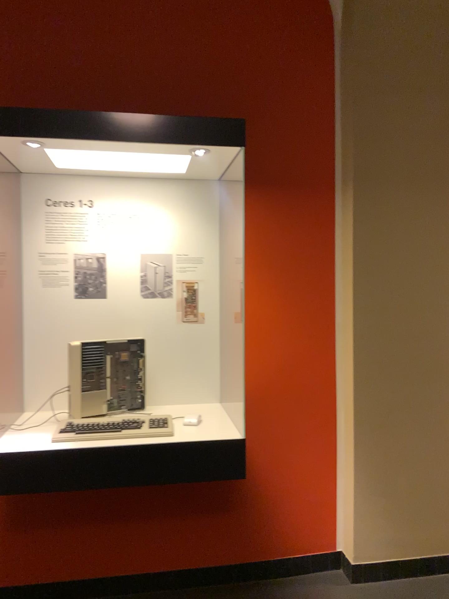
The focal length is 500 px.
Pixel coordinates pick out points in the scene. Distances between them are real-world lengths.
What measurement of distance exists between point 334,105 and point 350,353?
1.26 meters

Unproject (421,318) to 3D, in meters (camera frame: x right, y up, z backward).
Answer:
(0.98, -0.13, -2.49)

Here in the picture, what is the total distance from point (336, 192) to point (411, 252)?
480mm

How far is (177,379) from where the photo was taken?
1.82 meters

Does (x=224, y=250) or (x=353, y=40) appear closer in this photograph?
(x=224, y=250)

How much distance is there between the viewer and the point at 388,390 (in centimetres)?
246

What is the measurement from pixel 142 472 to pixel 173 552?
89 cm

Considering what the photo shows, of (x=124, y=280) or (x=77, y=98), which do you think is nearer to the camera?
(x=124, y=280)

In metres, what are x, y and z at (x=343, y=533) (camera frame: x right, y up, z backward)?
(0.60, -1.21, -2.51)

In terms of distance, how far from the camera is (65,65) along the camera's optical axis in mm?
2301

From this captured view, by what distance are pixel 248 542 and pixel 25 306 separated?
1.57 meters

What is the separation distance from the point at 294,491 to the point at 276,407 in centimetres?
44

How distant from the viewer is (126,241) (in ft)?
5.85

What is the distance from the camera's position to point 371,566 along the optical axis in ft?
8.16

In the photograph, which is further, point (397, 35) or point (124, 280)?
point (397, 35)

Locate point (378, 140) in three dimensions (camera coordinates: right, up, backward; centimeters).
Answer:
(76, 75, -244)

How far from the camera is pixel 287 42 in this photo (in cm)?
250

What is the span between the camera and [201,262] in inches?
72.3

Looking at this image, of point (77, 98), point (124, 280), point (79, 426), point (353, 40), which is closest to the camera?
point (124, 280)

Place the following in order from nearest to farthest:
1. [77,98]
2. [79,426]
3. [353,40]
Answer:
1. [79,426]
2. [77,98]
3. [353,40]

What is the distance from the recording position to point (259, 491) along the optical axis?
2480 millimetres

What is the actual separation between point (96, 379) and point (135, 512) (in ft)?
2.85

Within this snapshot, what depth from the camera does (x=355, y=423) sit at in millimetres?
2441
